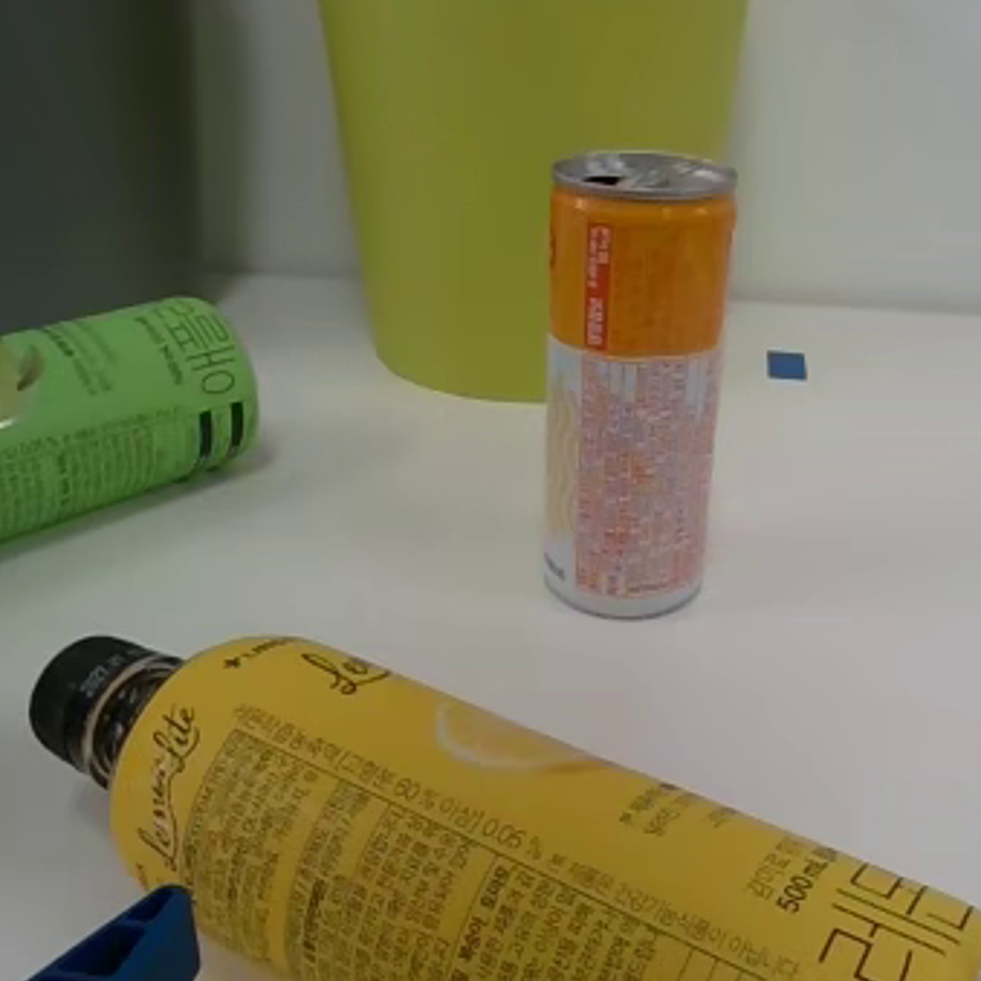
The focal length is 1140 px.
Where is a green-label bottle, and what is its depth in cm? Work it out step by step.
Position in the image: (68, 418)
Edge pixels: (41, 331), (101, 506)
Size in the image = sqrt((101 - 41)^2 + (506 - 331)^2) = 185 px
Actual size ≈ 6.1 cm
Depth = focal length * actual size / size in the image = 1140 * 6.1 / 185 = 37.6 cm
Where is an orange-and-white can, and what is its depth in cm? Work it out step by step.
Position in the image: (635, 383)
Edge pixels: (632, 618), (643, 155)
Size in the image = sqrt((643 - 632)^2 + (618 - 155)^2) = 463 px
Actual size ≈ 13.8 cm
Depth = focal length * actual size / size in the image = 1140 * 13.8 / 463 = 34.0 cm
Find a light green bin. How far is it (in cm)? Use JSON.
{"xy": [528, 68], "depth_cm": 42.7}
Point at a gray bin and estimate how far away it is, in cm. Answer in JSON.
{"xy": [50, 56], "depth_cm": 45.7}
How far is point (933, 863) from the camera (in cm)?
27.6
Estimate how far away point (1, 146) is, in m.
0.465
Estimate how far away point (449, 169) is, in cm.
45.4
